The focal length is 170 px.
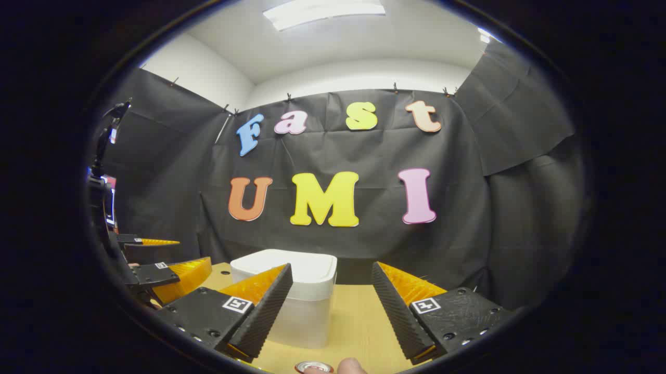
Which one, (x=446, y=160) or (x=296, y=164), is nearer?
(x=446, y=160)

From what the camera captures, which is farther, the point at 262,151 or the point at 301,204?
the point at 262,151

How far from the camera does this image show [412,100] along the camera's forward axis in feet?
2.73

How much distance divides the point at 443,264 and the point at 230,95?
2.69 m

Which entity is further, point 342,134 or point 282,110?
point 282,110

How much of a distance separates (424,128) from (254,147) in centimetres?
108.2

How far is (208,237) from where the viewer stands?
0.89 metres

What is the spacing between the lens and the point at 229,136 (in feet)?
3.56

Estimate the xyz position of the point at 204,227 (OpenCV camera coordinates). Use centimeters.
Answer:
(-93.3, 27.9, 89.1)

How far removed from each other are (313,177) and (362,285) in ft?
2.28

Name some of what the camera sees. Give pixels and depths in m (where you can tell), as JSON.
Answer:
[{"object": "can", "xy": [314, 367]}, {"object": "bin", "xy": [296, 306], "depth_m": 0.218}]

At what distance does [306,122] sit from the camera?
0.98 m

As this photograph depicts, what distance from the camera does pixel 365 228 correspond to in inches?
29.18

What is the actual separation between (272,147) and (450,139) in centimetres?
107.1

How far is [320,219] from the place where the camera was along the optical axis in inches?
31.56

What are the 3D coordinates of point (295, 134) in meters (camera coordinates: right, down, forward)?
(-0.248, -0.415, 0.962)

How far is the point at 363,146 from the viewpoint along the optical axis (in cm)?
85.9

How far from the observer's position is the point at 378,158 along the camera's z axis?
823mm
